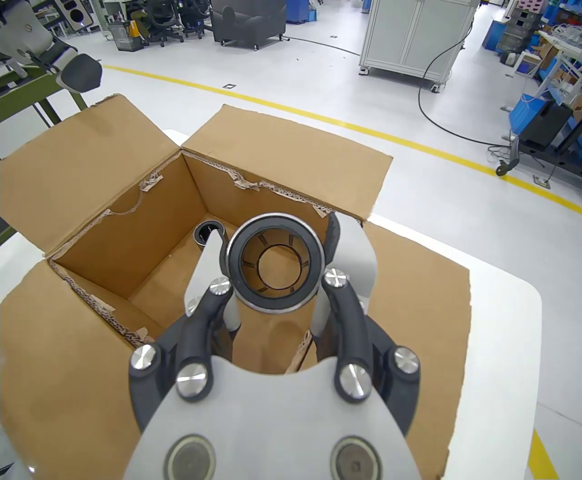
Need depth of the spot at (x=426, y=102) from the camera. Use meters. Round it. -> Close to 2.02 m.
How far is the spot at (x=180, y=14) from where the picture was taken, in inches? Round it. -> Around 131 in.
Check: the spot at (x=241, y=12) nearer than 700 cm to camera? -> yes
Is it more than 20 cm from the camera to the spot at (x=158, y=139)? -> yes
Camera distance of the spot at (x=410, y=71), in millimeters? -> 2072 mm.
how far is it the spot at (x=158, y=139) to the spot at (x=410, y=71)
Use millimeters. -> I'd say 2745 mm.
